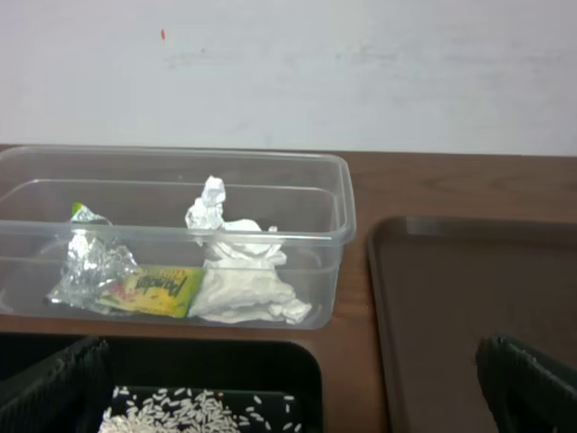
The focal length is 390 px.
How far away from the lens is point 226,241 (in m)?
0.26

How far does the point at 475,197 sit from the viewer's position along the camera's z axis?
0.49m

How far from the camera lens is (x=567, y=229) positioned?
0.42 m

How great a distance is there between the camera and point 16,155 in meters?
0.36

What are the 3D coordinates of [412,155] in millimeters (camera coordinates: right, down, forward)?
(194, -95, 606)

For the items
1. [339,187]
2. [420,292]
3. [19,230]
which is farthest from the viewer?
[420,292]

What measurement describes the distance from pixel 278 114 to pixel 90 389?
1.775 feet

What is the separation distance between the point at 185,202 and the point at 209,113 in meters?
0.26

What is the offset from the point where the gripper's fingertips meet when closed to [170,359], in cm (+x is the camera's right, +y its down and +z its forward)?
(-7.9, 6.1, 16.4)

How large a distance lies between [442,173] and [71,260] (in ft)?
1.56

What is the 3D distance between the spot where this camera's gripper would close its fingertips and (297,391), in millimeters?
184

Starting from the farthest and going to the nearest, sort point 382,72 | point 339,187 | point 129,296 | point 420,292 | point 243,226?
point 382,72 > point 243,226 > point 420,292 > point 339,187 > point 129,296

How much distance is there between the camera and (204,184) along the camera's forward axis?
37.1cm

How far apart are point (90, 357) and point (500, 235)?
430 mm

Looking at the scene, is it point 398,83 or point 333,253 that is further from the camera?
point 398,83

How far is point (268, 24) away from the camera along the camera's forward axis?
52.7 cm

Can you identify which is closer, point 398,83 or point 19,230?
point 19,230

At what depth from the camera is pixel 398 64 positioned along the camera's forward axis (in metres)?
0.55

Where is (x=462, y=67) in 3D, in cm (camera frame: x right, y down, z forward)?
(24.5, -20.9, 54.4)

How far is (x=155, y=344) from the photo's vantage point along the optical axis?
0.26 m

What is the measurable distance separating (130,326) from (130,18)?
0.43m

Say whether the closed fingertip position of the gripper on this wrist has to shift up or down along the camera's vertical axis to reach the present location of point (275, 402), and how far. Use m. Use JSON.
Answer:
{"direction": "down", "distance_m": 0.089}

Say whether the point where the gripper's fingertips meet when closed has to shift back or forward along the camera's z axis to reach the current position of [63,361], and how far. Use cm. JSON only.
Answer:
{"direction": "back", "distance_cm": 1.8}

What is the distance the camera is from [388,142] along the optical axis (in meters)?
0.61

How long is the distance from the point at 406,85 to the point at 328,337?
40.6cm

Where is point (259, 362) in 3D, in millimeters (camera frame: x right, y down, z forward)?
(-19, 96, 257)

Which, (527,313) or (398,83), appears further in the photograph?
(398,83)
